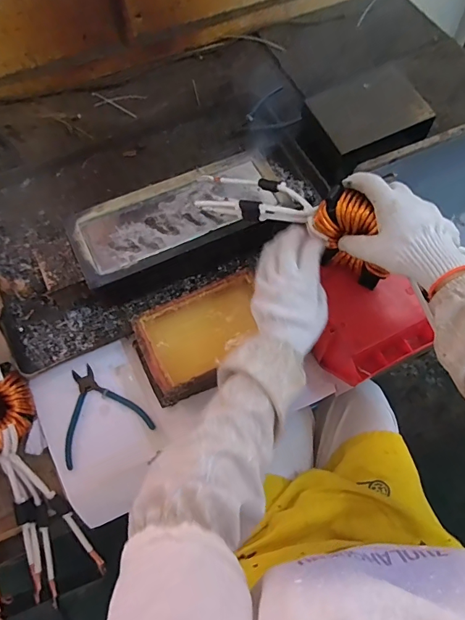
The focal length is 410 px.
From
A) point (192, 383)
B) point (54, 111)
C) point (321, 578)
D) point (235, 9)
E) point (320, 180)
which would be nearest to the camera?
point (321, 578)

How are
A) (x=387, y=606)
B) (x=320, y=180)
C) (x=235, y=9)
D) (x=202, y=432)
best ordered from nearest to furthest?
1. (x=387, y=606)
2. (x=202, y=432)
3. (x=320, y=180)
4. (x=235, y=9)

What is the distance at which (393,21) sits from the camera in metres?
1.035

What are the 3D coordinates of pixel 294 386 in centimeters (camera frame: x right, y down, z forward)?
(6.8, 8.4, 43.6)

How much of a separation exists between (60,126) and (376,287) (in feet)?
2.364

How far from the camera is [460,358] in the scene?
1.235 feet

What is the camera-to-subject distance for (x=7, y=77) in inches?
36.24

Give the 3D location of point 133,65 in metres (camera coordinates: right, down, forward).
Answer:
(-0.206, -0.515, 0.927)

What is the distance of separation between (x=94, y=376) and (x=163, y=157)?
44.4 centimetres

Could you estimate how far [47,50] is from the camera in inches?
35.63

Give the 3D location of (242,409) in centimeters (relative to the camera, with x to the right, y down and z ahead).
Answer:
(1.1, 10.0, 40.1)

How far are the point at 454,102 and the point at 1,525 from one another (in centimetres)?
115.9

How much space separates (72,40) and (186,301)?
0.655 metres

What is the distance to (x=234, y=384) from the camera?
431 millimetres

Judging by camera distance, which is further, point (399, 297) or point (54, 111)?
point (54, 111)

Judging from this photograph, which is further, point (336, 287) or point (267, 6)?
point (267, 6)

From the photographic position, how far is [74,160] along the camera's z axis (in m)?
0.839

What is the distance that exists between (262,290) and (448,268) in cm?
20.0

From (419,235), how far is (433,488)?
3.885 feet

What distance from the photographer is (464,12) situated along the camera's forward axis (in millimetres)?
1225

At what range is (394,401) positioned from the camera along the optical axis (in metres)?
1.366

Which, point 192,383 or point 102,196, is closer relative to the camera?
point 192,383

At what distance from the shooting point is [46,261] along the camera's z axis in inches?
25.27
